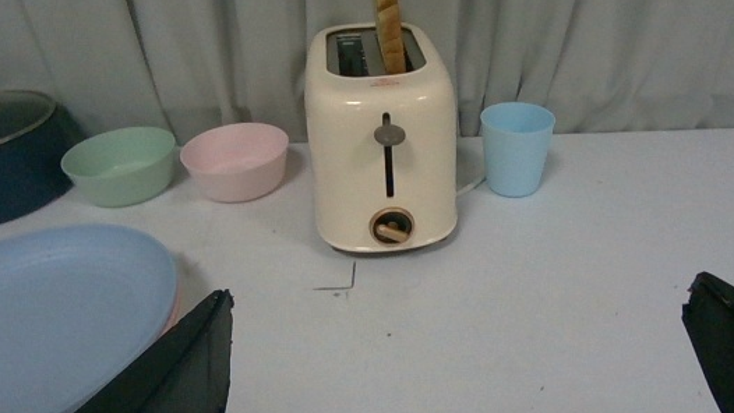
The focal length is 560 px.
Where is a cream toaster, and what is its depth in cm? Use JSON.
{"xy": [380, 126], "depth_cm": 44.4}
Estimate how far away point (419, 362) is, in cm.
40.6
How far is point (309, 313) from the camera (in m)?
0.452
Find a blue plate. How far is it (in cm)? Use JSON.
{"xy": [50, 309], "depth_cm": 45.4}
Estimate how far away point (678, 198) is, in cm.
59.8
